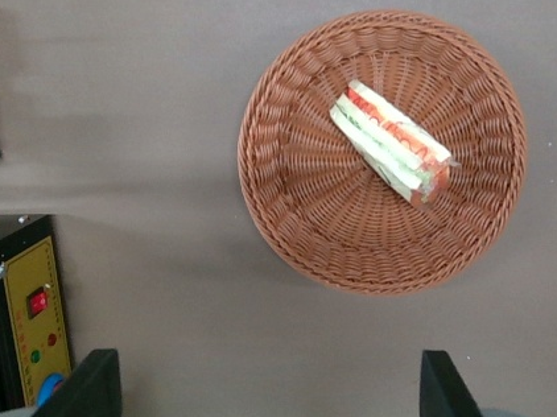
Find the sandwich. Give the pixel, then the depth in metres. x=391, y=143, 0.470 m
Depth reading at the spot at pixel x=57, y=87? 0.584 m
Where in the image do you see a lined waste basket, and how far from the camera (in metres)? lined waste basket not found
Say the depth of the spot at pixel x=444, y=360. 0.136 m
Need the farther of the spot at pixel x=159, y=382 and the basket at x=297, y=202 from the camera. the spot at pixel x=159, y=382
